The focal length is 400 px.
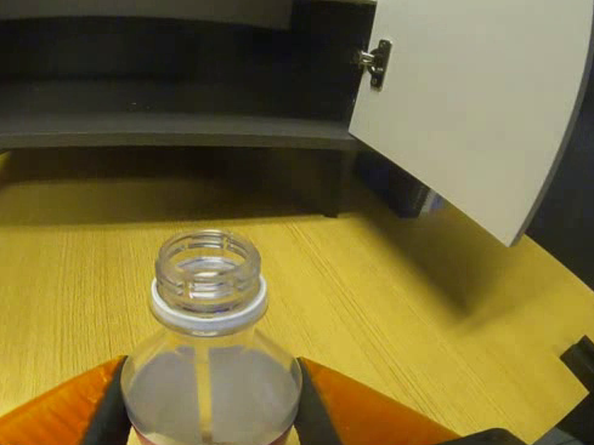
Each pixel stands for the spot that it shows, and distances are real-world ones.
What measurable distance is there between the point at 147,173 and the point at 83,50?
0.230 m

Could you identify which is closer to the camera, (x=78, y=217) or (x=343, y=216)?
(x=78, y=217)

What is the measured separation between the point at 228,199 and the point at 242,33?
296mm

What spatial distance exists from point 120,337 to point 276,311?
0.126 meters

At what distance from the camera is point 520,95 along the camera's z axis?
22.8 centimetres

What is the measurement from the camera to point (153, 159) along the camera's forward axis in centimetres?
48.3

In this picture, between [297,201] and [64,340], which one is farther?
[297,201]

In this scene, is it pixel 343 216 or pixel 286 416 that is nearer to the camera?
pixel 286 416

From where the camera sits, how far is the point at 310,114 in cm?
43.5

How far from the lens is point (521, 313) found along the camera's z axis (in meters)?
0.379

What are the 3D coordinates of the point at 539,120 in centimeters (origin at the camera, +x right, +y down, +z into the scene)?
(16.8, -7.2, 21.7)

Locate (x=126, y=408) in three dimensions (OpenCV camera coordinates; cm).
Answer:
(-5.2, 7.1, 10.6)

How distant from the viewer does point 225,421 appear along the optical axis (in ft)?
0.324

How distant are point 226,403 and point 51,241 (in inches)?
11.66

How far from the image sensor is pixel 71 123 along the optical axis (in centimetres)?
28.8

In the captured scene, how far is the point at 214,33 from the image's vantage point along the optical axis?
0.492 meters

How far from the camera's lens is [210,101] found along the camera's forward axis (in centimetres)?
41.3
